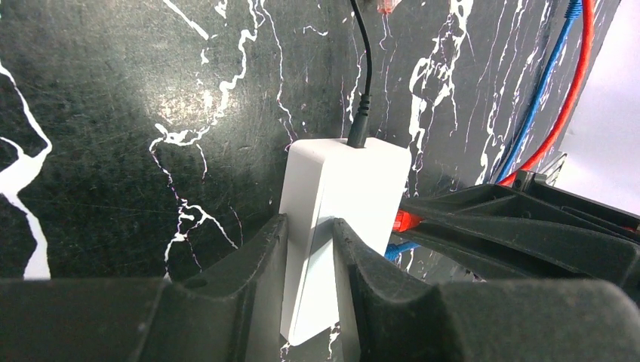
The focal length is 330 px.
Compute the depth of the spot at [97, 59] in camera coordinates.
84 mm
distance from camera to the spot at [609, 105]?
568 mm
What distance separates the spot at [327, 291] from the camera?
163 mm
